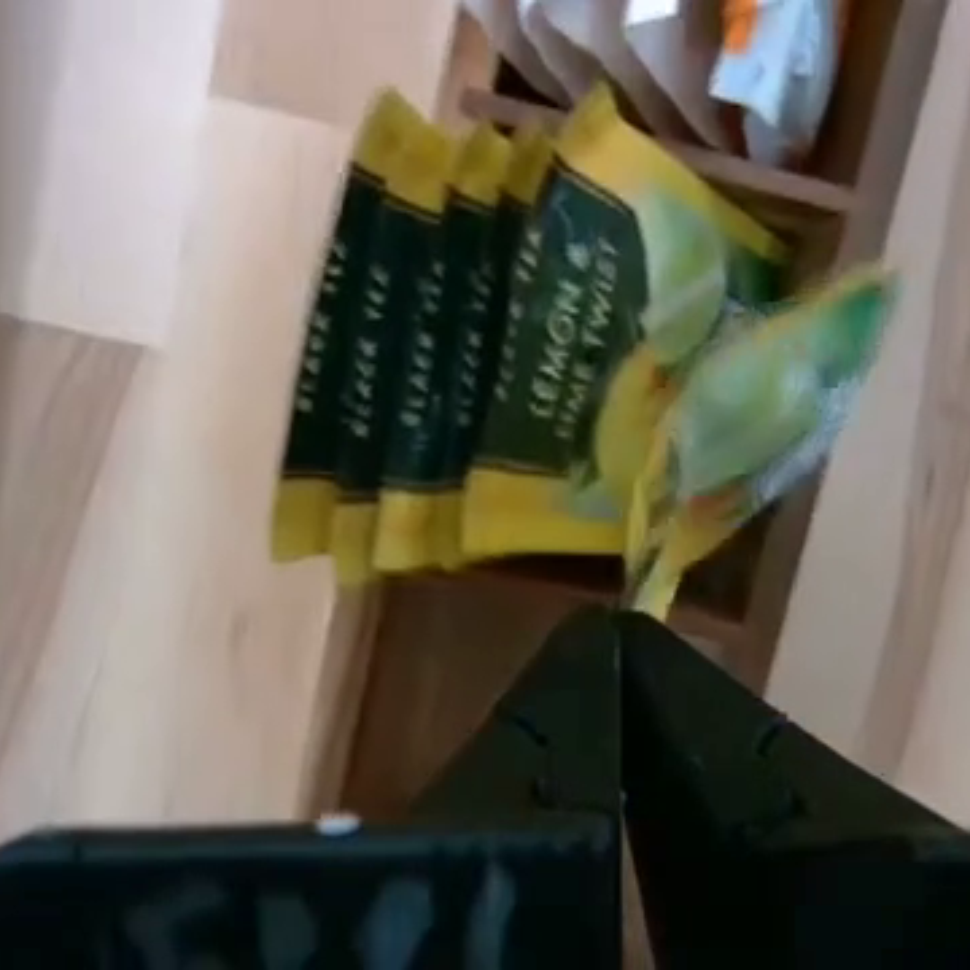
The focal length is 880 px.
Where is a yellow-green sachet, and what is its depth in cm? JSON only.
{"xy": [305, 497], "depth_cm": 12.7}
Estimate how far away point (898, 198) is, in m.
0.196
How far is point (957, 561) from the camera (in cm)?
21.1
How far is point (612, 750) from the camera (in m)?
0.069
